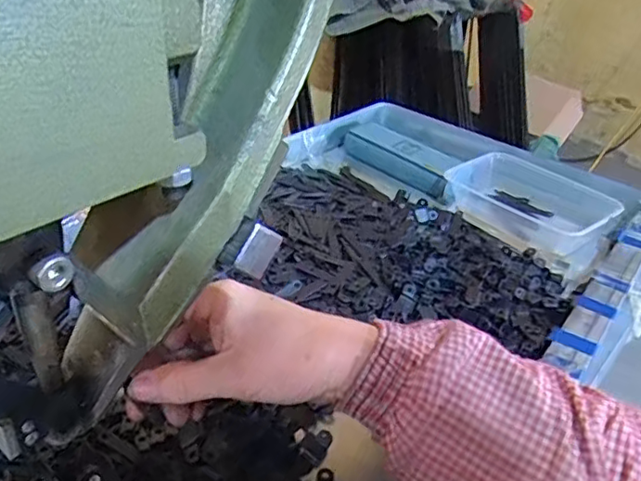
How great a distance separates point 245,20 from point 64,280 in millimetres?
115

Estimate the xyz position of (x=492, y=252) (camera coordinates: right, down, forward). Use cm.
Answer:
(16.3, 1.1, 57.1)

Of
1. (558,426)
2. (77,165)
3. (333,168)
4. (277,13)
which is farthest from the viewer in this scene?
(333,168)

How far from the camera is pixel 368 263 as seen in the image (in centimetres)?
53.8

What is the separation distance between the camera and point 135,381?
0.318 metres

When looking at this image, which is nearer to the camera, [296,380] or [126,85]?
[126,85]

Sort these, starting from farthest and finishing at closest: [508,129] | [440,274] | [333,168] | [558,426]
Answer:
[508,129] → [333,168] → [440,274] → [558,426]

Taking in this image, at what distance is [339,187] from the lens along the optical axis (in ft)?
2.201

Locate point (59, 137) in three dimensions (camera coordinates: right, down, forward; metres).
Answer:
(-0.071, -0.028, 0.163)

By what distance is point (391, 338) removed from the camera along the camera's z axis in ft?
1.070

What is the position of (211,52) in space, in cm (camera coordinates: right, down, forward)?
(-4.1, -7.0, 22.5)

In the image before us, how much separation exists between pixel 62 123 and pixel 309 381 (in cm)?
19.8

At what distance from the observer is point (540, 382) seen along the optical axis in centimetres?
31.9

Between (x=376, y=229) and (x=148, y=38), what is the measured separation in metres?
0.443

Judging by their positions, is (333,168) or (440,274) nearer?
(440,274)

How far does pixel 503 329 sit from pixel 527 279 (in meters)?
0.077

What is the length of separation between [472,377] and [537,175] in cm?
43.6

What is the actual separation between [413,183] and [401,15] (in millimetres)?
873

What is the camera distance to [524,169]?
0.698 meters

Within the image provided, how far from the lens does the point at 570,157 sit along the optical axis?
248.5 centimetres

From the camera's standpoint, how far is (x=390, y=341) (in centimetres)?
32.3

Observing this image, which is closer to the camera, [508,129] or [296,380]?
[296,380]

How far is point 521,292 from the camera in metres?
0.516
